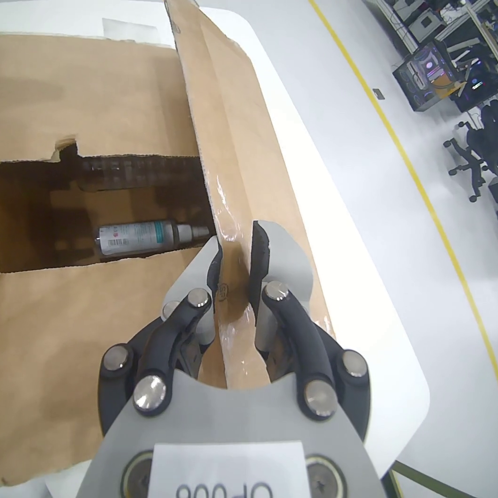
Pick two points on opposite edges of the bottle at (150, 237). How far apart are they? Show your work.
Actual span: about 13.5 cm
Opposite edges: (96, 242), (209, 232)
Span in the image = sqrt((209 - 96)^2 + (242 - 232)^2) = 113 px
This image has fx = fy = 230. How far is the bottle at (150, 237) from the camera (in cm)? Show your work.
Distance from the camera = focal length * actual span / span in the image = 230 * 13.5 / 113 = 27.5 cm
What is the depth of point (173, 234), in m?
0.287
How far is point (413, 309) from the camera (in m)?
1.428
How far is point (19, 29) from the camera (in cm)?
30.7
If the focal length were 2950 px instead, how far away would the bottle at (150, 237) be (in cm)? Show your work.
Distance from the camera = focal length * actual span / span in the image = 2950 * 13.5 / 113 = 352.4 cm
